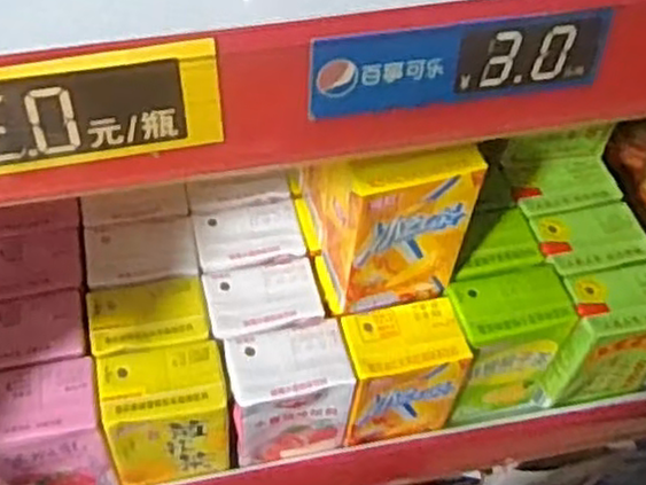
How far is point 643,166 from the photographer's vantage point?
2.058 feet

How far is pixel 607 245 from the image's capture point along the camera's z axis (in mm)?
502

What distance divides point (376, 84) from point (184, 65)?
5.1cm

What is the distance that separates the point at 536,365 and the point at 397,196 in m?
0.177

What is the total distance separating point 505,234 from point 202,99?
12.80 inches

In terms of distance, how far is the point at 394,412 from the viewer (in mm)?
492

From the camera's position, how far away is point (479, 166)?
1.290 ft

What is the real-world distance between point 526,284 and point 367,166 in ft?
0.475

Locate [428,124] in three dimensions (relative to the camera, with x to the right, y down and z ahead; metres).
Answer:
(0.029, -0.032, 0.230)

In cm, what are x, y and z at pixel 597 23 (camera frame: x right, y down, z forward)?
(7.1, -5.7, 22.1)

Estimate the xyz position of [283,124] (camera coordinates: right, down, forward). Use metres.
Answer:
(-0.010, -0.031, 0.217)

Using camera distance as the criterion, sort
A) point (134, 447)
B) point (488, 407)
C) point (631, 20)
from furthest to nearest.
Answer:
point (488, 407)
point (134, 447)
point (631, 20)

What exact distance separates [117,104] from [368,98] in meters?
0.065

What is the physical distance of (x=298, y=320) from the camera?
0.459 m

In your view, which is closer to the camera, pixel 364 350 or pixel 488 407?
pixel 364 350

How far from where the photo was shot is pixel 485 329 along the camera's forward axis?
1.512 feet

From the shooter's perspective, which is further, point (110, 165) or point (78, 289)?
point (78, 289)

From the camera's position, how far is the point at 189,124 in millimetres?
210

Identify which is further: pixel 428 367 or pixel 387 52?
pixel 428 367

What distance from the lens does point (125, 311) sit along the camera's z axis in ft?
1.475

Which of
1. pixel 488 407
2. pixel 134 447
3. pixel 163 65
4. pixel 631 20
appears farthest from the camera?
pixel 488 407

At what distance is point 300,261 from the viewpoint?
480mm

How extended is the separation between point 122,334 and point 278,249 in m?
0.103
